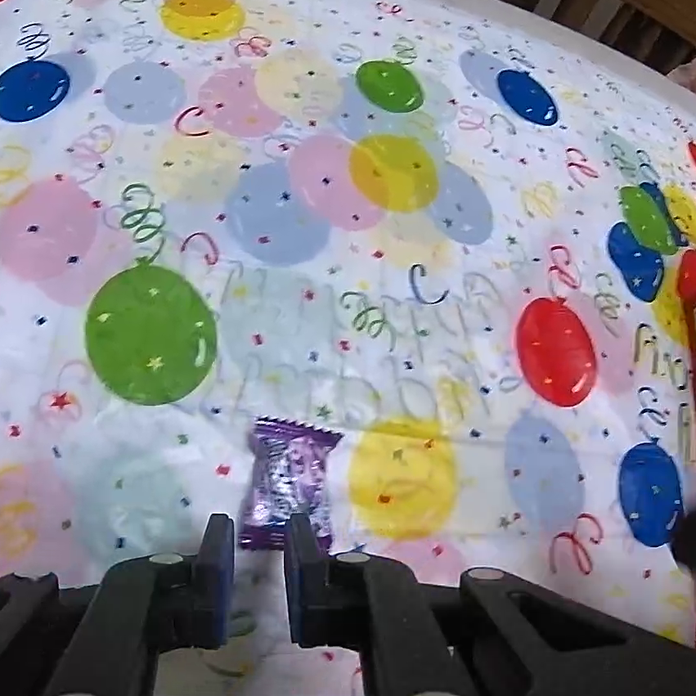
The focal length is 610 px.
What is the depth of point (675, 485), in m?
0.217
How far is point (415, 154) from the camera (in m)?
0.262
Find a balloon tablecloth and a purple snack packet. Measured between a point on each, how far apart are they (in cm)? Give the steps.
Balloon tablecloth: pixel (118, 109), depth ≈ 24.0 cm
Purple snack packet: pixel (289, 485), depth ≈ 18.9 cm
Difference in the image plane ≈ 16.5 cm
Depth difference = 24.0 - 18.9 = 5.1 cm
Total distance = sqrt(difference in the image plane^2 + depth difference^2) = sqrt(16.5^2 + 5.1^2) = 17.3 cm
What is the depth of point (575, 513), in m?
0.204
